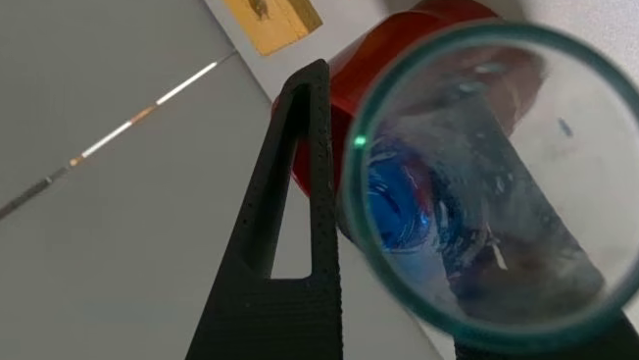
Q: i need the depth for the point at <190, 292>
(1) 0.274 m
(2) 0.178 m
(3) 0.115 m
(4) 0.422 m
A: 4
Q: Quick check: how far is the point at <73, 32> from the point at <206, 243>?
(1) 0.330 m
(2) 0.037 m
(3) 0.159 m
(4) 0.076 m
A: 3
Q: Next, the distance between the point at <108, 189> and the point at <205, 1>.
(1) 0.263 m
(2) 0.897 m
(3) 0.142 m
(4) 0.485 m
A: 3
